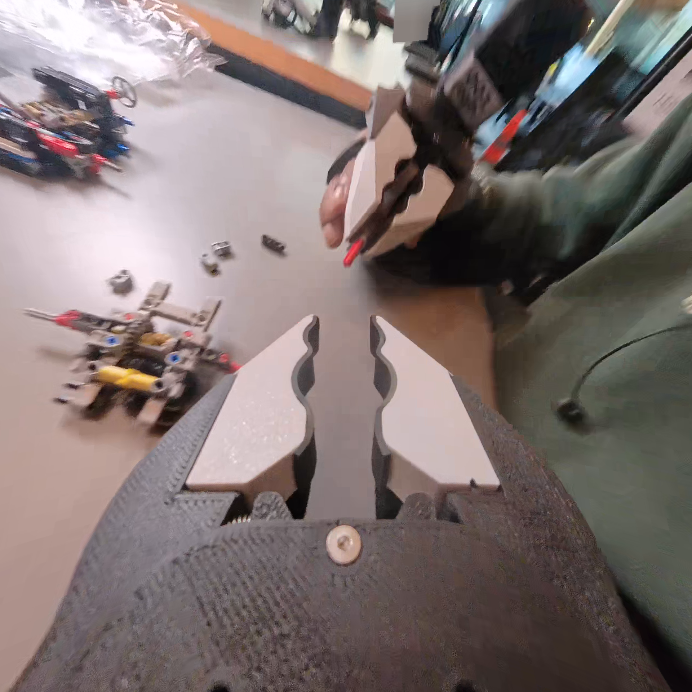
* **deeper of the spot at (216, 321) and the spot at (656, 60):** spot at (656, 60)
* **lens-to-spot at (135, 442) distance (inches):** 6.0
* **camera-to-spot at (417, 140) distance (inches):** 8.1
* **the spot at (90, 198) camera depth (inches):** 9.6
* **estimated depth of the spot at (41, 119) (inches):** 9.4
